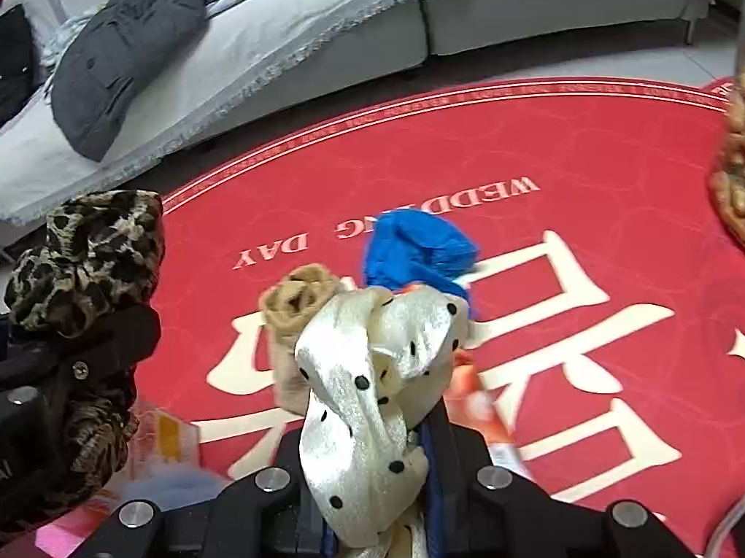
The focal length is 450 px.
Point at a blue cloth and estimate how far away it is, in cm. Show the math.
Location: (417, 249)
Edge pixels: (368, 240), (471, 270)
Size in the image = sqrt((471 - 368)^2 + (270 - 240)^2) = 107 px
Actual size ≈ 6.9 cm
Distance = focal length * actual size / size in the image = 450 * 6.9 / 107 = 29.0 cm
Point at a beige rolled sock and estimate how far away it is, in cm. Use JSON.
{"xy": [300, 301], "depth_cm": 24.4}
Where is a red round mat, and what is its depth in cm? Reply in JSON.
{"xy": [611, 190], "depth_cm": 30.4}
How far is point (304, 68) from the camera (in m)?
0.954
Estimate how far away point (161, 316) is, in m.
0.351
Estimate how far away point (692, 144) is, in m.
0.306
